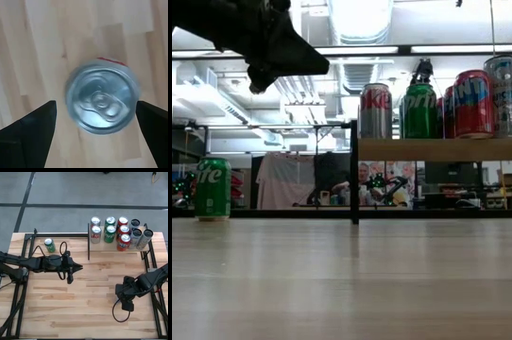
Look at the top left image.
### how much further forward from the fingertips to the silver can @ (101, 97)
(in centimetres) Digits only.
0.6

